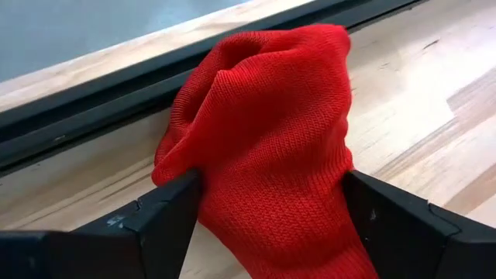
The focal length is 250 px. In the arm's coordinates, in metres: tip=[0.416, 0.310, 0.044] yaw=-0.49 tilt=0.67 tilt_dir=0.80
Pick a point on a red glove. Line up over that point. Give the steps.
Red glove: at (267, 147)
Going straight down, the gripper lands at: (272, 185)
Offset right in the picture ≈ -0.008 m
Offset up in the picture ≈ 0.011 m
Picture right, in the arm's axes = (cos(yaw), sin(yaw)) = (cos(-0.49), sin(-0.49)) = (0.882, -0.471)
Picture up, in the arm's axes = (-sin(yaw), cos(yaw)) = (0.471, 0.882)
Move = offset right * picture right + offset up * picture up = -0.008 * (0.882, -0.471) + 0.011 * (0.471, 0.882) = (-0.002, 0.013) m
New position = tip + move = (0.416, 0.310) + (-0.002, 0.013) = (0.414, 0.323) m
Length of the move = sqrt((-0.002)^2 + 0.013^2) = 0.013 m
Lined up to begin with (within 0.02 m)? 0.013 < 0.02, so yes
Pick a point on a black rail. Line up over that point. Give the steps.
Black rail: at (116, 97)
Going straight down, the gripper lands at: (272, 185)
Offset right in the picture ≈ -0.069 m
Offset up in the picture ≈ 0.037 m
Picture right, in the arm's axes = (cos(yaw), sin(yaw)) = (cos(-0.49), sin(-0.49)) = (0.882, -0.471)
Picture up, in the arm's axes = (-sin(yaw), cos(yaw)) = (0.471, 0.882)
Move = offset right * picture right + offset up * picture up = -0.069 * (0.882, -0.471) + 0.037 * (0.471, 0.882) = (-0.043, 0.065) m
New position = tip + move = (0.416, 0.310) + (-0.043, 0.065) = (0.373, 0.375) m
Length of the move = sqrt((-0.043)^2 + 0.065^2) = 0.078 m
Lined up to begin with (within 0.02 m)? 0.078 >= 0.02, so no
